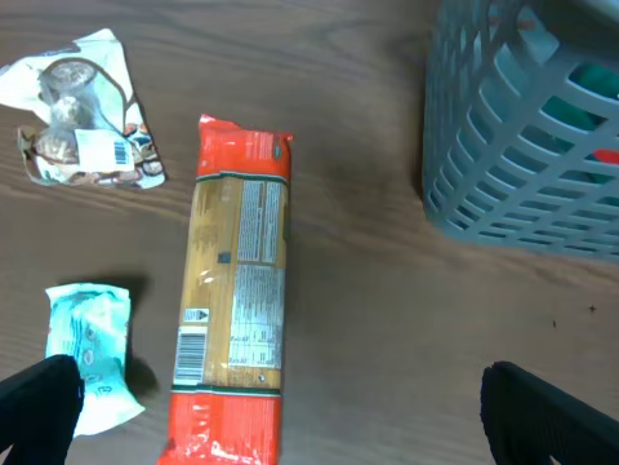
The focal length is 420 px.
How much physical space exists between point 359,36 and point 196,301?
0.35 metres

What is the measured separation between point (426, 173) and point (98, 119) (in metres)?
0.32

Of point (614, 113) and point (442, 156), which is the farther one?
point (442, 156)

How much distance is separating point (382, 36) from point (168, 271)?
13.98 inches

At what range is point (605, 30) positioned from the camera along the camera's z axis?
5.46 inches

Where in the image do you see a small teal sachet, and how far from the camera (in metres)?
(96, 349), 0.316 metres

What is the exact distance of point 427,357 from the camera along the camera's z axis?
1.182 feet

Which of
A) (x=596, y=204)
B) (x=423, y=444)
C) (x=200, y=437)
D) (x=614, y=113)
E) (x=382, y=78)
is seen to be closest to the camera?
(x=614, y=113)

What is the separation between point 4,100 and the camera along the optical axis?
0.40 meters

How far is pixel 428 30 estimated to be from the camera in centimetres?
49.5

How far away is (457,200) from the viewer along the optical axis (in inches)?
12.53

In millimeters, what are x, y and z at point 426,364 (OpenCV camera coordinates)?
(97, 111, 358)

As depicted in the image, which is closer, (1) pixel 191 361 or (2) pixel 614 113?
(2) pixel 614 113

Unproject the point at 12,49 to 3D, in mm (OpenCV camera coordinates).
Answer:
(-340, -209, 452)

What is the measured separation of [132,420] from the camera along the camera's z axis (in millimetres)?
326

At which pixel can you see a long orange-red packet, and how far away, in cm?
(239, 297), 33.4 cm

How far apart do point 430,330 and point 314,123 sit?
0.23 m

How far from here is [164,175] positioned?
0.41 meters

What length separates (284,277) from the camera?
35.7 cm

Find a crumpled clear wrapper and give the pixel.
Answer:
(72, 116)
